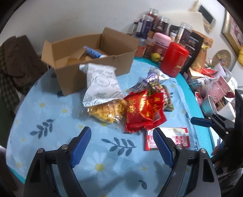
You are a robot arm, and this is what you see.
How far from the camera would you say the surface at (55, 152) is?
around 60 mm
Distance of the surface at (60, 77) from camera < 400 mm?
yep
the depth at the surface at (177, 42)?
around 275 mm
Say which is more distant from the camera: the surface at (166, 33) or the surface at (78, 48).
the surface at (166, 33)
